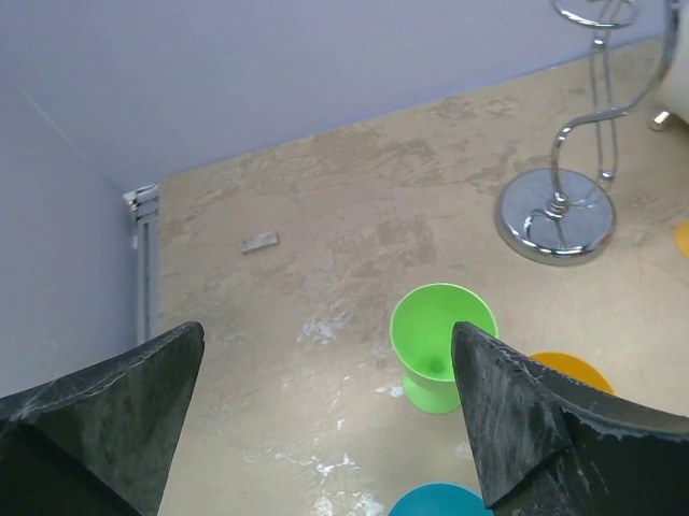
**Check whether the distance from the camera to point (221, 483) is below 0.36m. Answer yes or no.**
No

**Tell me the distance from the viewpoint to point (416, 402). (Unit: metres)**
The distance between the camera and point (416, 402) comes out to 0.468m.

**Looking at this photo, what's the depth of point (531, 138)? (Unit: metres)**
Point (531, 138) has a depth from the camera of 0.635m.

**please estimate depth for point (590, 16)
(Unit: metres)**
In this image, the depth of point (590, 16) is roughly 0.666m.

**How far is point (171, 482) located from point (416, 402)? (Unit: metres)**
As the crow flies, point (171, 482) to point (416, 402) is 0.288m.

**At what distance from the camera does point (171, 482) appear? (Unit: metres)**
Seen from the camera, point (171, 482) lies at a depth of 0.465m.

